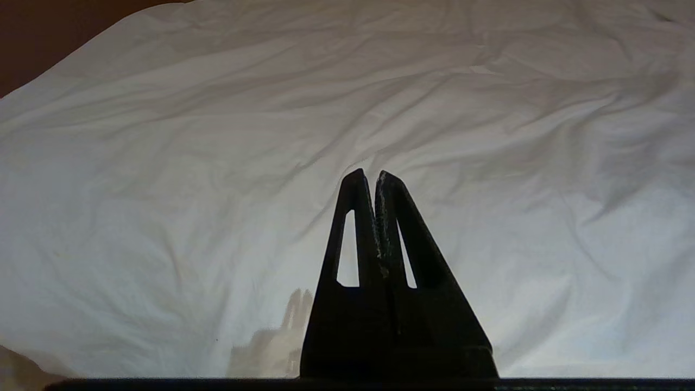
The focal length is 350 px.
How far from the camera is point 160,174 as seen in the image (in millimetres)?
446

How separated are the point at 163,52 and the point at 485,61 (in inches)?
24.56

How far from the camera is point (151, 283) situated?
1.372 feet

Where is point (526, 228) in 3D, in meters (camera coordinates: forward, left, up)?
(0.379, -0.194, -0.033)

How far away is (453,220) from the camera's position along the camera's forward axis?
1.292ft

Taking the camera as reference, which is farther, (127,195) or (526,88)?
(526,88)

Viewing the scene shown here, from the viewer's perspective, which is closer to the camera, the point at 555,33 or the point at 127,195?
the point at 127,195

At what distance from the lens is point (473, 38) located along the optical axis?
0.778 m

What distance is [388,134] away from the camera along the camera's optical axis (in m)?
0.479

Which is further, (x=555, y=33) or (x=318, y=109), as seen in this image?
(x=555, y=33)

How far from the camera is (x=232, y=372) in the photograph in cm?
41.6

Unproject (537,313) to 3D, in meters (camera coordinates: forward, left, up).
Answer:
(0.362, -0.197, -0.119)

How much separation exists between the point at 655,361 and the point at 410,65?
54.9cm

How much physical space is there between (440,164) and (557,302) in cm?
19.7

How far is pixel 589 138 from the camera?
0.469 m

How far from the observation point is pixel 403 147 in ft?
1.507

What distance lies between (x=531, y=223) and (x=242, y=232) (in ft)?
1.046
